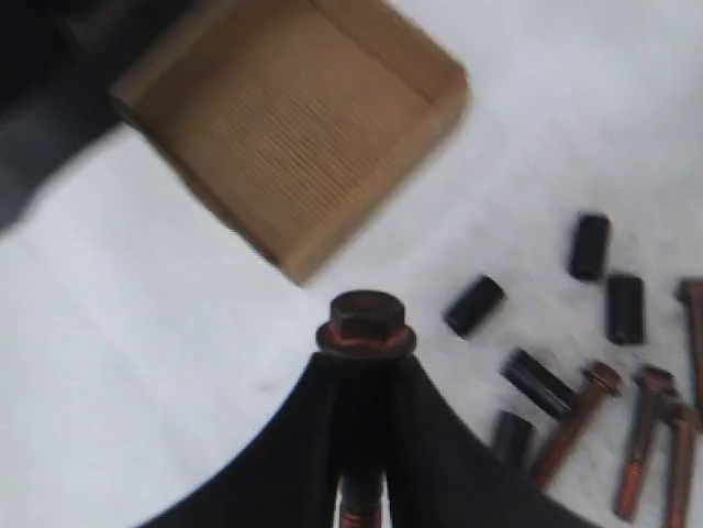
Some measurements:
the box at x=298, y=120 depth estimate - 305 mm
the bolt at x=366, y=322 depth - 104 mm
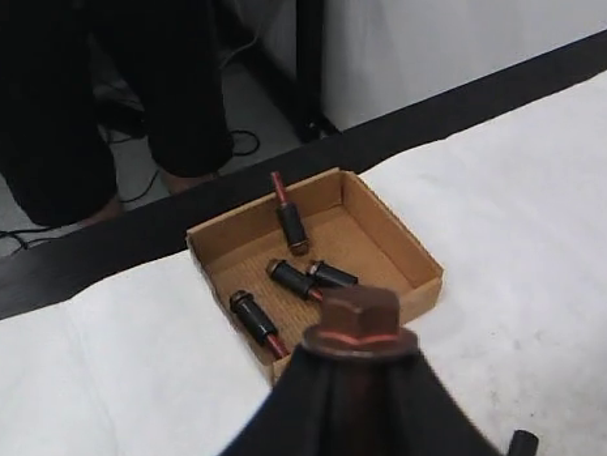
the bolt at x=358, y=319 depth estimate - 108 mm
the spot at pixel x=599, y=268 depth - 550 mm
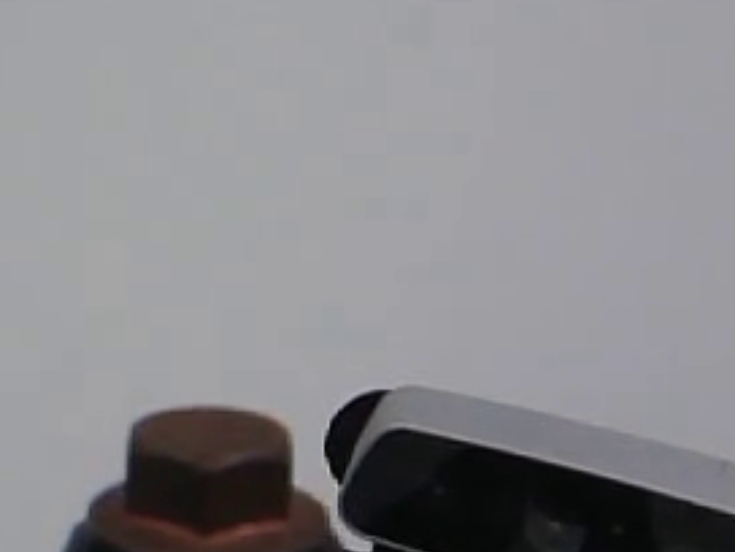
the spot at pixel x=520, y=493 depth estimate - 228 mm
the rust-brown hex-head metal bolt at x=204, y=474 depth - 115 mm
